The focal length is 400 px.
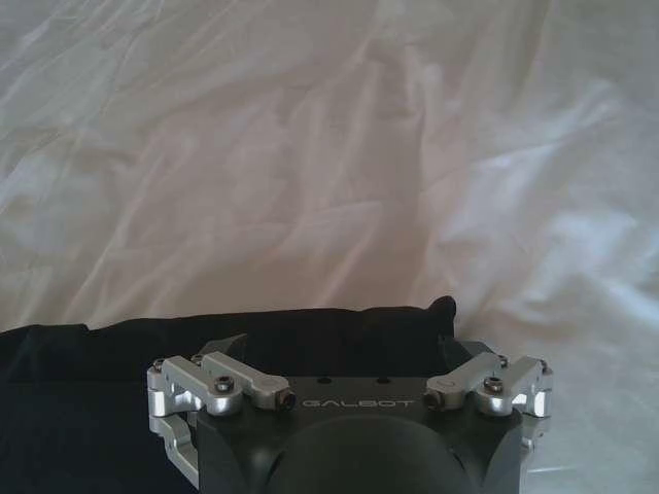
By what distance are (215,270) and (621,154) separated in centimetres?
31.5

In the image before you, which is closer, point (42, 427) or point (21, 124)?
point (42, 427)

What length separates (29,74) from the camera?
63.7 cm

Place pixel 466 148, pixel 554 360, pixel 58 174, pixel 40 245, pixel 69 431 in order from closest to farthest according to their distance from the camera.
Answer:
1. pixel 554 360
2. pixel 69 431
3. pixel 466 148
4. pixel 40 245
5. pixel 58 174

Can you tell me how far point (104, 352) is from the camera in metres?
0.274

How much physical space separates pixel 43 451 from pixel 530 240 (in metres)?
0.343

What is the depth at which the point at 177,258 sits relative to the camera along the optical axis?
0.348 m

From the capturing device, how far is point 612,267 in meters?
0.247

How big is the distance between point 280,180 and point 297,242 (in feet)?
0.251

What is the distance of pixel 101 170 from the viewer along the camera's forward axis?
17.21 inches

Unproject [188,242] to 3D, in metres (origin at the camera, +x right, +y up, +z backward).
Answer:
(-0.120, 0.007, -0.356)

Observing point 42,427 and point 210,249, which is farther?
point 210,249

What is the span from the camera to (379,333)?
24.2cm

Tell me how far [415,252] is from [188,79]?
15.10 inches

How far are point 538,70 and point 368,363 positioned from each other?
0.288m

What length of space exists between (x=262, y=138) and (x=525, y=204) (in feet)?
0.850

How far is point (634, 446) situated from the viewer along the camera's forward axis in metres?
0.196

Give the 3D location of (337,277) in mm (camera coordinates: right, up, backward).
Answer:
(9, -20, -304)

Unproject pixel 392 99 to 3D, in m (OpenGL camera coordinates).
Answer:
(0.068, 0.152, -0.403)

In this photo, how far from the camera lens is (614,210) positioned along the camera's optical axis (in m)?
0.264

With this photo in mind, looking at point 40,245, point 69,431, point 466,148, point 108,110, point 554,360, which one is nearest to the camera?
point 554,360

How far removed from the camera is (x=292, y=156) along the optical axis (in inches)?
15.34
